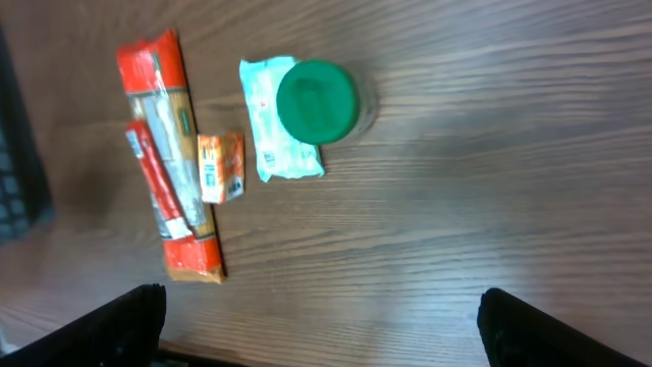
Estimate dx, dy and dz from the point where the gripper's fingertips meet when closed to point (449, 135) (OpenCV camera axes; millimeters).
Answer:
(117, -78, 209)

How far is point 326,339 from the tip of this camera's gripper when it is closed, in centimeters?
35.0

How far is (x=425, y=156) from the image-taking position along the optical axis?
31.6 cm

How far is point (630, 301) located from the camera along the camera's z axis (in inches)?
11.01

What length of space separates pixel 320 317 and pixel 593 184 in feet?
1.01

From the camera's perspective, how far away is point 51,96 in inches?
19.45

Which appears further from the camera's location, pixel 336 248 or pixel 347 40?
pixel 336 248

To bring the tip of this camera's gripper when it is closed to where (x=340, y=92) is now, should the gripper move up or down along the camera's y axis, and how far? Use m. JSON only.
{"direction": "up", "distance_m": 0.102}

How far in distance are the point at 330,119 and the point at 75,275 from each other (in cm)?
58.5

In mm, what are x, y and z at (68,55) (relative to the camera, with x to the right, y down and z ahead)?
(-359, -178, 461)

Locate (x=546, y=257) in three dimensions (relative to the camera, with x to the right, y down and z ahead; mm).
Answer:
(202, 68, 296)

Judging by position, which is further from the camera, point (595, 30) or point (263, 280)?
point (263, 280)

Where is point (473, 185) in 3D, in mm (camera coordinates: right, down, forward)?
(139, 3, 305)

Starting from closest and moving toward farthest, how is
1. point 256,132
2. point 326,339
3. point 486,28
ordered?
1. point 486,28
2. point 256,132
3. point 326,339

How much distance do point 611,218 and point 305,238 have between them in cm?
28.7

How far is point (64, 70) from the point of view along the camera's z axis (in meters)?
0.47

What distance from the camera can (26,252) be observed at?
0.62m

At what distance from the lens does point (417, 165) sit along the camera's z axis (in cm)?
32.1

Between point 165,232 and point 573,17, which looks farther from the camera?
point 165,232

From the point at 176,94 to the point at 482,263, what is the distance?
0.38 m

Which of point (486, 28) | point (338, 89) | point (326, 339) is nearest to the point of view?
point (338, 89)

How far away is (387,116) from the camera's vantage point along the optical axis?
0.32m

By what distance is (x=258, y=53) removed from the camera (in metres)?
0.35

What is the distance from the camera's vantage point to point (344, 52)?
322mm

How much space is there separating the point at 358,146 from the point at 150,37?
0.960ft

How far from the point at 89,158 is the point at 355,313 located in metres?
0.45

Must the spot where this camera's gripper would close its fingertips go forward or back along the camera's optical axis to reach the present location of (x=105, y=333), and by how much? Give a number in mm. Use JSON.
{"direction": "back", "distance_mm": 24}
